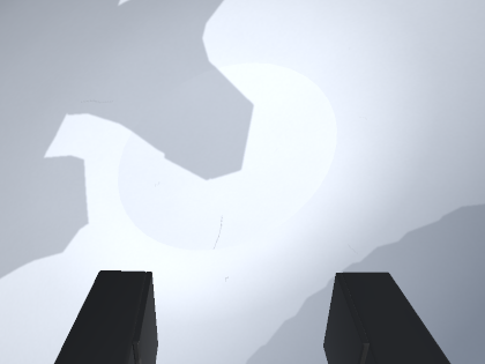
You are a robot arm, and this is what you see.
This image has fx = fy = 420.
I need the offset from my fingertips to the bowl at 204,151 along my own left/right, up/down and forward/back axes.
A. left: 0.8 cm, down: 2.1 cm, forward: 2.9 cm
B. left: 0.8 cm, up: 2.1 cm, forward: 2.9 cm
-> B.
What left-right and up-down translation of the end effector aligns it with the spot at 425,36, leaving depth alone?
A. left: 3.7 cm, down: 4.8 cm
B. left: 3.7 cm, up: 4.8 cm
C. right: 3.7 cm, down: 4.8 cm
D. right: 3.7 cm, up: 4.8 cm
-> D.
How far do the arm's fingertips sit from the spot at 234,99?
A. 4.5 cm
B. 2.1 cm
-> A.
How much approach distance remains between the fingertips and the spot at 425,36?
A. 1.3 cm
B. 11.5 cm
C. 2.7 cm
D. 5.5 cm
-> C.
